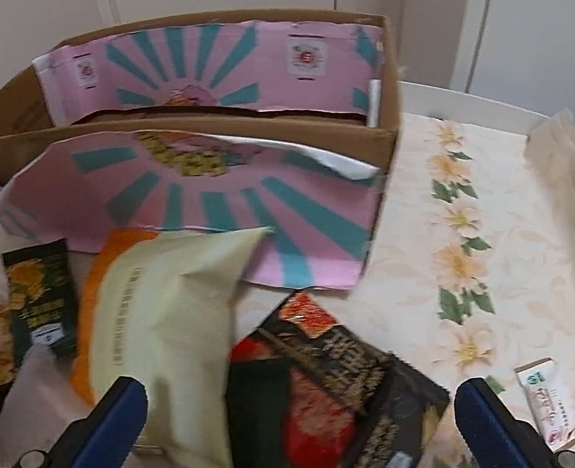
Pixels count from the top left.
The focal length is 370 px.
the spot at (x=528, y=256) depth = 21.2 cm
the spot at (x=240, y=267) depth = 16.7 cm
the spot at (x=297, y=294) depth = 18.9 cm
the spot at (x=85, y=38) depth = 28.0 cm
